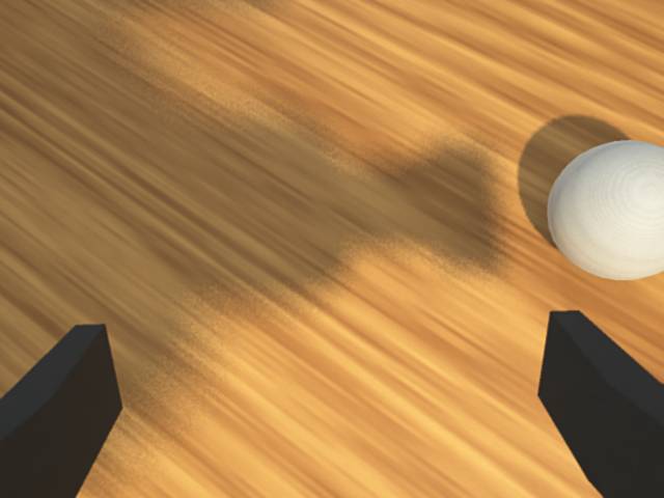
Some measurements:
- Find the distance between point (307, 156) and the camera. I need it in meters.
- 0.194 meters
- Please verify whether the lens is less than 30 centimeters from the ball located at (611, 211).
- yes
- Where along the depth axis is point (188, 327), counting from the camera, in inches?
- 7.4 inches
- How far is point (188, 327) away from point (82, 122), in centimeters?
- 9.3 centimeters
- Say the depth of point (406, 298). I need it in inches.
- 7.1 inches
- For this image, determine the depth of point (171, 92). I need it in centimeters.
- 20.7 centimeters
